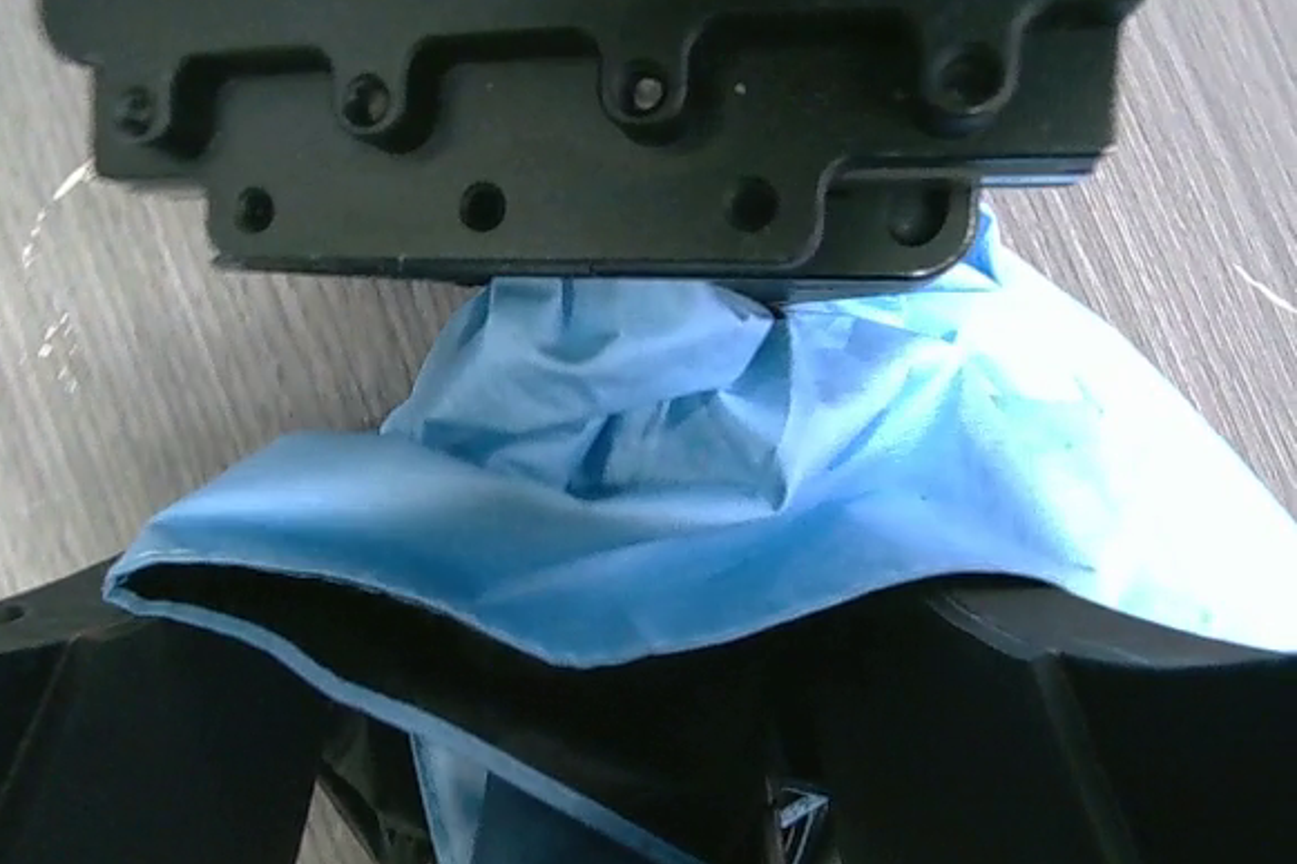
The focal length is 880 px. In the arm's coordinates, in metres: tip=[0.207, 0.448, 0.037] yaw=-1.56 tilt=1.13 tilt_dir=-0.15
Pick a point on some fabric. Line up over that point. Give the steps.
Fabric: at (762, 476)
Where the gripper would land: (569, 468)
Gap right in the image ~ 0.008 m
Gap up in the image ~ -0.006 m
Image right, in the arm's axes = (cos(yaw), sin(yaw)) = (cos(-1.56), sin(-1.56)) = (0.011, -1.000)
Image up, in the arm's axes = (-sin(yaw), cos(yaw)) = (1.000, 0.011)
Move = gap right * image right + gap up * image up = 0.008 * (0.011, -1.000) + (-0.006) * (1.000, 0.011) = (-0.006, -0.008) m
Goal = tip + move = (0.207, 0.448) + (-0.006, -0.008) = (0.201, 0.440) m
Distance to move = sqrt((-0.006)**2 + (-0.008)**2) = 0.010 m
Already lined up (within 0.02 m)? 0.010 < 0.02, so yes
